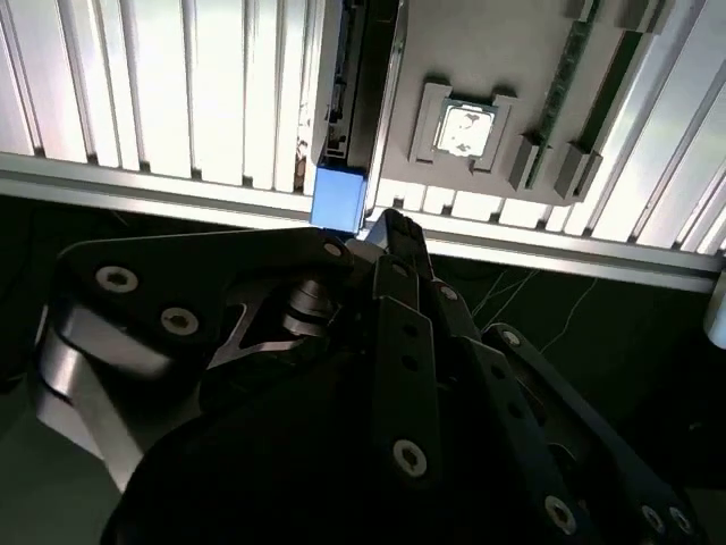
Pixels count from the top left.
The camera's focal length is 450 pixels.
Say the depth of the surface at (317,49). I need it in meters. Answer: Around 0.299 meters
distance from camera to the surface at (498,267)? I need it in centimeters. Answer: Around 138.8 centimeters
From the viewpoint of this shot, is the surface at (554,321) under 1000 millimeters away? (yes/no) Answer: No
